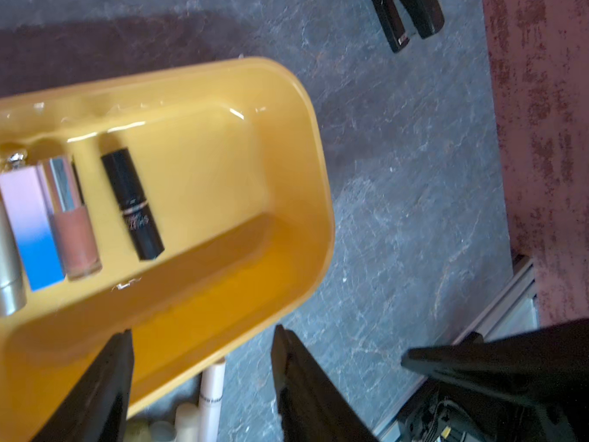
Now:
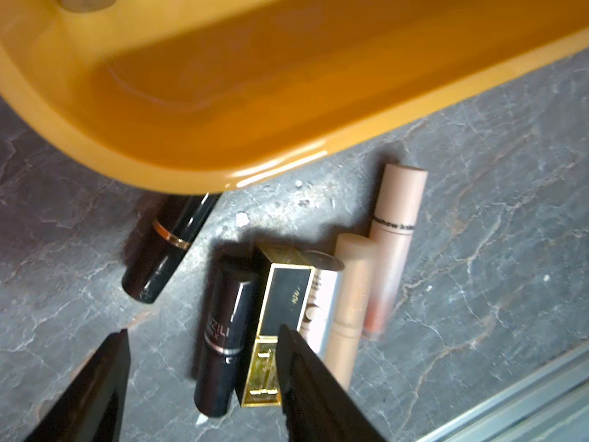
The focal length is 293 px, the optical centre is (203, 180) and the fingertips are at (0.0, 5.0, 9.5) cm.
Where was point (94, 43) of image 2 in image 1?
[9, 323]
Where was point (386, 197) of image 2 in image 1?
[204, 381]
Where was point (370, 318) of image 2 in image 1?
out of view
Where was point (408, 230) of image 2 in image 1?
[216, 403]
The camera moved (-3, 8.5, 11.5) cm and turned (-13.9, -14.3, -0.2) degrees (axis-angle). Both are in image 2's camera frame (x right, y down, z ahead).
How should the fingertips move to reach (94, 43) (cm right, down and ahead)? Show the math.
In image 1: (9, 323)
Lens distortion: small, but non-square pixels can throw off triangulation
Estimated depth ~ 11.2 cm
Right of the camera ~ -4.2 cm
Down from the camera ~ -4.9 cm
Offset = (right, down, depth) - fingertips = (-4.2, -4.9, 11.2) - (0.0, 5.0, 9.5) = (-4.2, -9.9, 1.7) cm
Is that point where the fingertips would close? no
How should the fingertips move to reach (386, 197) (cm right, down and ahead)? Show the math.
In image 1: (204, 381)
Lens distortion: small
Corrected for the turn = (204, 381) rotated by (13.9, 14.3, 0.2) degrees = (274, 294)
Parallax in x = 274 - 386 = -112 px
Pixels from centre = 274 - 203 = 71 px
Depth = (focal length * move right - pixels from centre * move ahead) / parallax = (293 * (-3) - 71 * 11.5) / (-112) = (-879 - 816.5) / (-112) = -1695.5 / (-112) = 15.1 cm
Right of the camera = (x - centre x) * depth / focal length = (386 - 203) * 15.1 / 293 = 9.4 cm
Down from the camera = (y - centre y) * depth / focal length = (197 - 180) * 15.1 / 293 = 0.9 cm
Offset = (right, down, depth) - fingertips = (9.4, 0.9, 15.1) - (0.0, 5.0, 9.5) = (9.4, -4.1, 5.6) cm
Is that point where the fingertips would close? no
